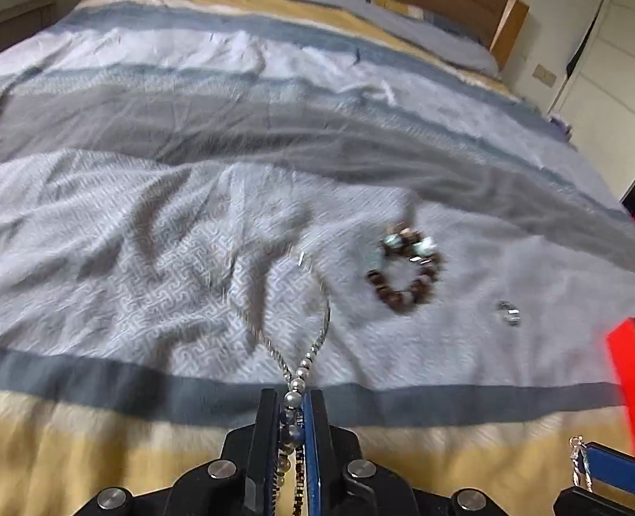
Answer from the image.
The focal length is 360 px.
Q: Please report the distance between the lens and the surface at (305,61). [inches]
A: roughly 22.7 inches
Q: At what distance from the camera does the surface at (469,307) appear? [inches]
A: roughly 9.2 inches
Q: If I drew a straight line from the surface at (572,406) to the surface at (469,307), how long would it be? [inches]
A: roughly 4.6 inches
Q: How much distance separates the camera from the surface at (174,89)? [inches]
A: roughly 14.3 inches
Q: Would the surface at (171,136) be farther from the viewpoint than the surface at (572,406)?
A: yes
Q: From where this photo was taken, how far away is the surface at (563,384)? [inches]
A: roughly 8.4 inches
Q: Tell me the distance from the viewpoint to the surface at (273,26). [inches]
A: roughly 32.4 inches
